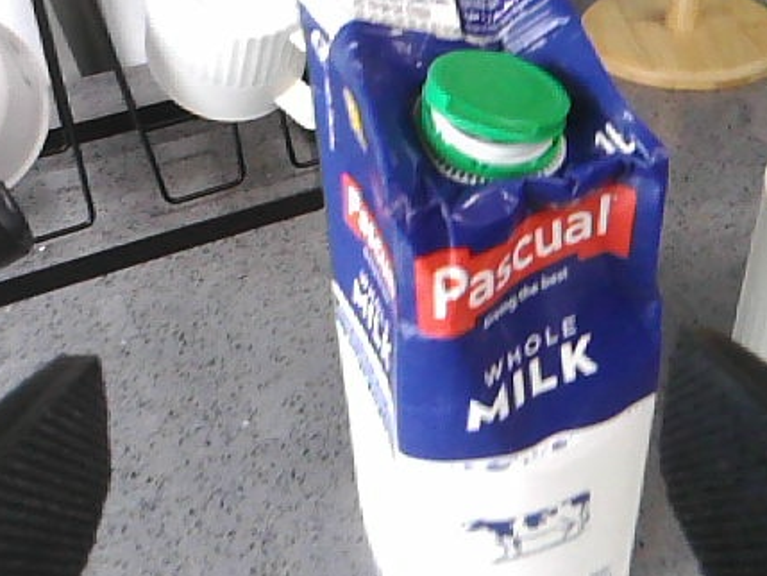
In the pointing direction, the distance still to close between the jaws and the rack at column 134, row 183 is 36.2 cm.
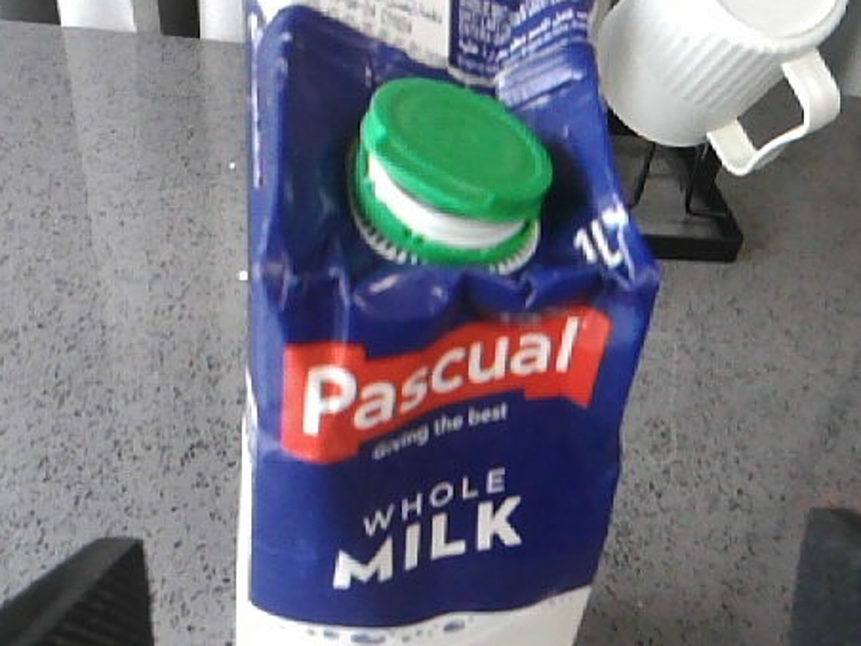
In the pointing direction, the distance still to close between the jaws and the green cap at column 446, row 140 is 4.6 cm.
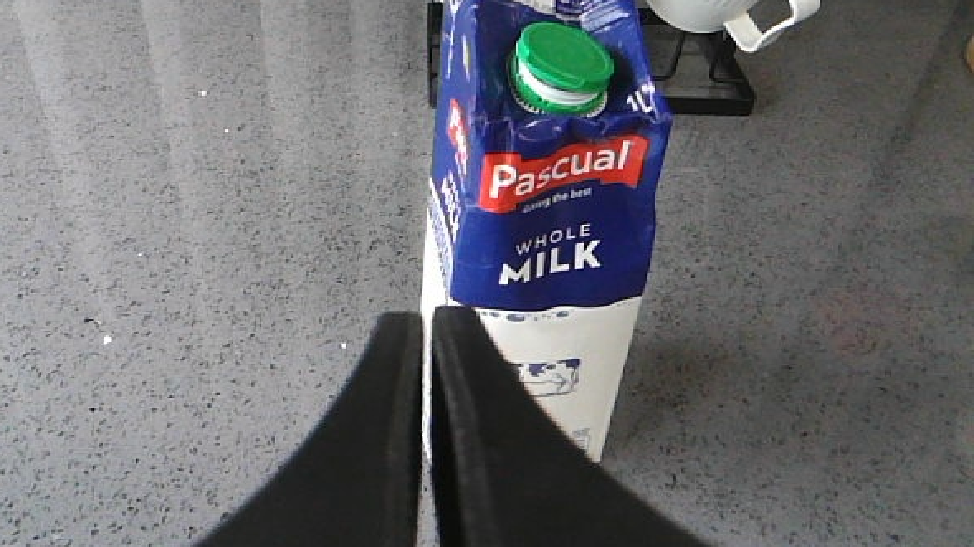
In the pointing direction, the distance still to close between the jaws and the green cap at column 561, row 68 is 13.3 cm.
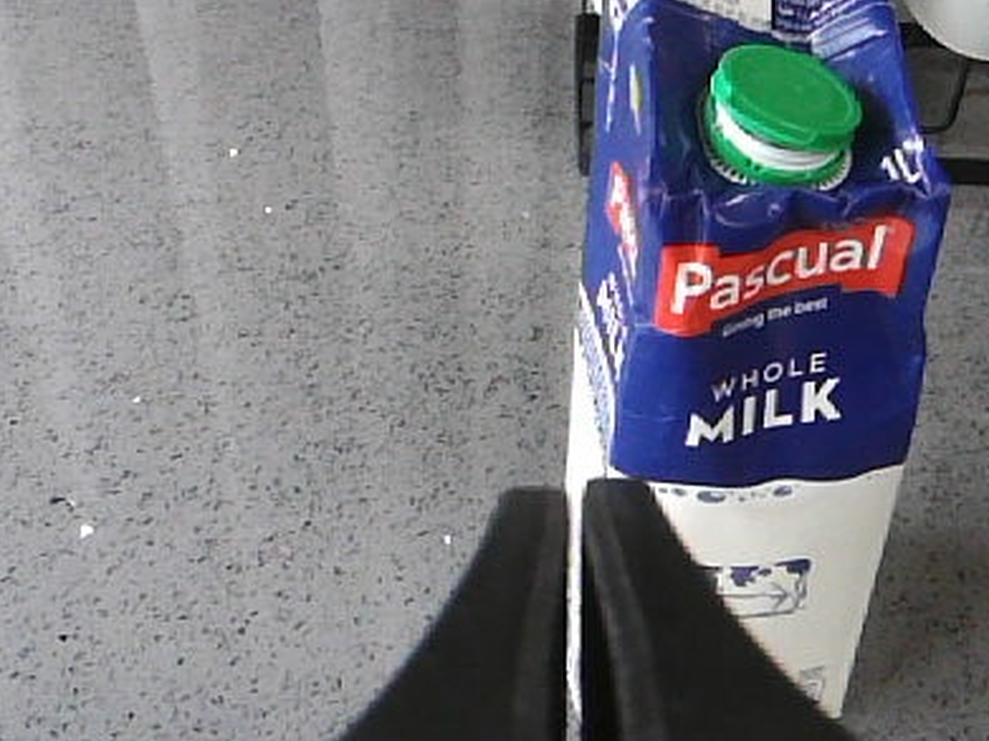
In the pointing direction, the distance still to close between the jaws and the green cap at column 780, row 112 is 13.5 cm.
